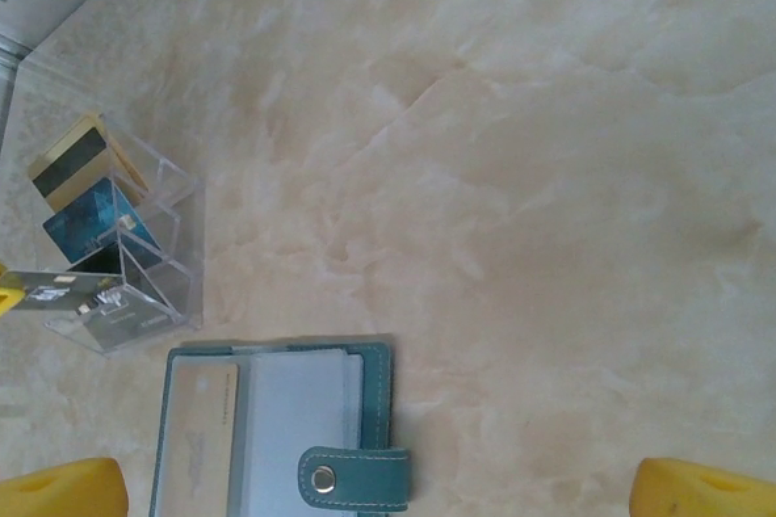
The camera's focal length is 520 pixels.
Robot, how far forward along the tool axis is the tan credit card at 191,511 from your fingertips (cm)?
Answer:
The tan credit card at 191,511: 11.4 centimeters.
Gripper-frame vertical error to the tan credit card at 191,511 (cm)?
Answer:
It's 13.8 centimeters down.
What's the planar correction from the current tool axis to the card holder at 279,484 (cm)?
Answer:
Shift 4.2 centimeters to the left and 9.9 centimeters down.
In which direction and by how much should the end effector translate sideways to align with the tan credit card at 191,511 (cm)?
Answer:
It's 9.3 centimeters to the left.
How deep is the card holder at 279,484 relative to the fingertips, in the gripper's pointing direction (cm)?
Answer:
Around 9.5 centimeters forward.
